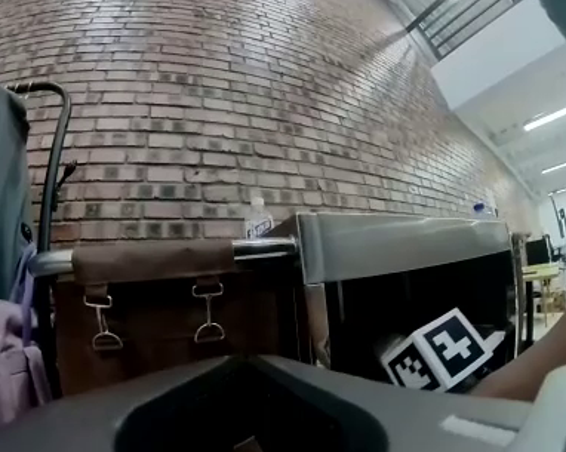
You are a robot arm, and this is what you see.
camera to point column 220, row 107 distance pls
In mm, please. approx. 783 mm
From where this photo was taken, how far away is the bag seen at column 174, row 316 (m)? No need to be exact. approx. 0.19 m
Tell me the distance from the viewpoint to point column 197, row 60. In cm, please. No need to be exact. approx. 80 cm
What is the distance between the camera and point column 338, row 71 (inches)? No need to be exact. approx. 49 in
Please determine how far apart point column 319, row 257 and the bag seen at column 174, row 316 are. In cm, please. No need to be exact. approx. 16 cm
